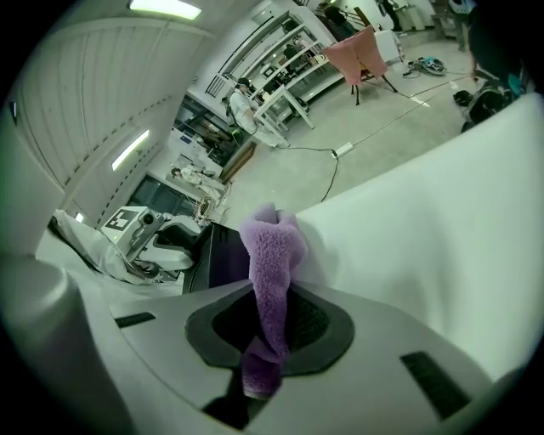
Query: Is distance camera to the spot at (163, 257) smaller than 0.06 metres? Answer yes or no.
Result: no
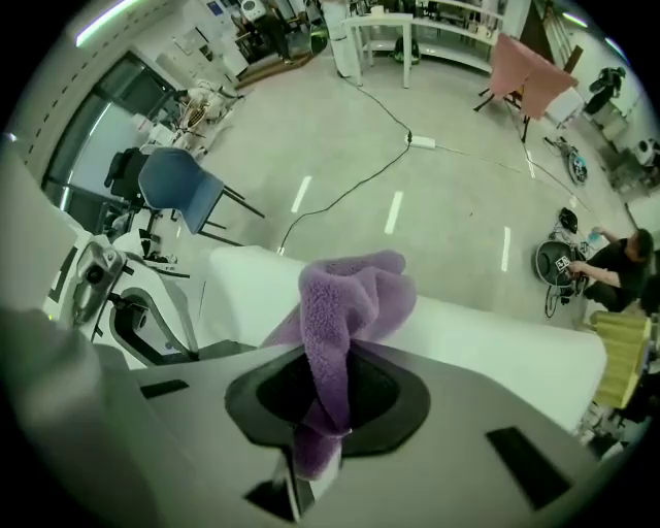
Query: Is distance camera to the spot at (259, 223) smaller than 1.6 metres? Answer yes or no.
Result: yes
